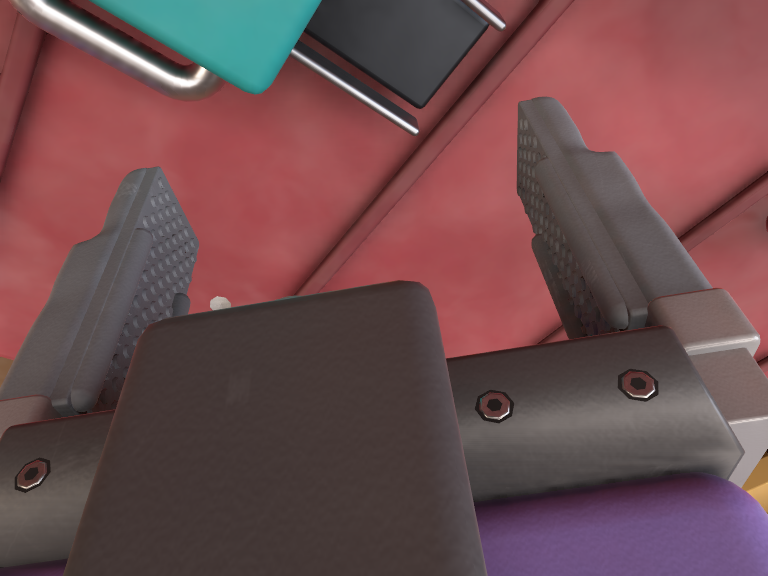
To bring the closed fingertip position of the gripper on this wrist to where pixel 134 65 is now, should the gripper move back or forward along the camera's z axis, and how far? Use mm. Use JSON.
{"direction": "forward", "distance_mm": 26}

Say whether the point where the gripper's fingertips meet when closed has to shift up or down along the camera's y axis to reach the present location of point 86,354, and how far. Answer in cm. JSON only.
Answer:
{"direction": "down", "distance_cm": 4.3}

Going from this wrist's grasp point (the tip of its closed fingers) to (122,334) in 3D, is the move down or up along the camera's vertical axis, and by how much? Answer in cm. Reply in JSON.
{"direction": "down", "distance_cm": 4.1}

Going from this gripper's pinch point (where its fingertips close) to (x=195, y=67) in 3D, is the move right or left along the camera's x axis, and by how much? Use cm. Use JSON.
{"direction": "left", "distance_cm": 5.2}

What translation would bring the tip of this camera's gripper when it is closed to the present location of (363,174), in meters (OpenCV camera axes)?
(0.001, -0.025, 0.116)

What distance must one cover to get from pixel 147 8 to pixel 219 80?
1.66 inches

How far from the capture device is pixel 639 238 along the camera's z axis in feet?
0.326

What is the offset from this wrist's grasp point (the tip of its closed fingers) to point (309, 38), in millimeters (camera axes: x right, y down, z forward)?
(-20, -70, 69)

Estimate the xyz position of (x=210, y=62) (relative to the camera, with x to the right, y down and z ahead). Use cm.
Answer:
(-4.9, -6.4, 15.7)

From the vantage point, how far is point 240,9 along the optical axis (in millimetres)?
147

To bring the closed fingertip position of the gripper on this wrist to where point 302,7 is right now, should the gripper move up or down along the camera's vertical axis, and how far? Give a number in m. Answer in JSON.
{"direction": "up", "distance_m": 0.044}

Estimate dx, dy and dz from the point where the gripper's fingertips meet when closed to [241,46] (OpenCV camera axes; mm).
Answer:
(-29, -36, -1)

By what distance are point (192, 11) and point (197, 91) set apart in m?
0.044

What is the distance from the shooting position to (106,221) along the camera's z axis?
0.133 m

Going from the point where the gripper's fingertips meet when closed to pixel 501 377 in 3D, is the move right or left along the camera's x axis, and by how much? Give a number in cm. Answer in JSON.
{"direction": "right", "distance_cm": 2.6}

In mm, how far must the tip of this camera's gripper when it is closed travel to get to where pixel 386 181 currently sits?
123

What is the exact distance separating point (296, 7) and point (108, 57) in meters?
0.072

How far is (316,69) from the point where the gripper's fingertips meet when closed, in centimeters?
7.0

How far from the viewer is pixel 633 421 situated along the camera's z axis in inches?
2.57

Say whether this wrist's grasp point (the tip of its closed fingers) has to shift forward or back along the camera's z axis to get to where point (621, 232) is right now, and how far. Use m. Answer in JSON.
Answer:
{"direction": "back", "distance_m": 0.054}
